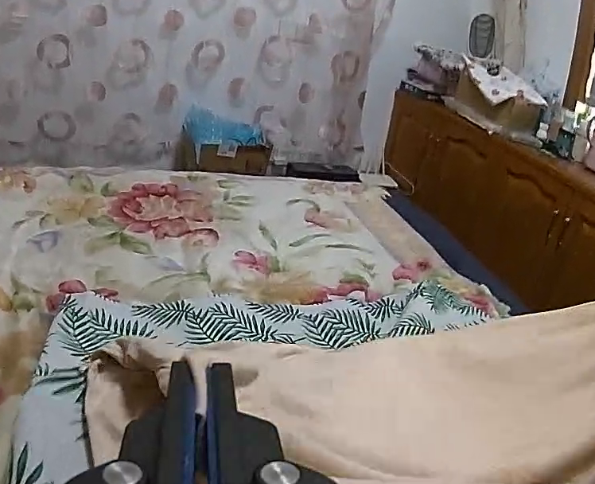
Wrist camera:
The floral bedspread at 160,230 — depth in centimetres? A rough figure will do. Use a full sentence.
The floral bedspread at 160,230 lies at roughly 110 centimeters from the camera.
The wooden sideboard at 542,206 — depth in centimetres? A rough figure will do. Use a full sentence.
The wooden sideboard at 542,206 lies at roughly 157 centimeters from the camera.
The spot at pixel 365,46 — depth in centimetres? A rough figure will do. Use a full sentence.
The spot at pixel 365,46 lies at roughly 211 centimeters from the camera.
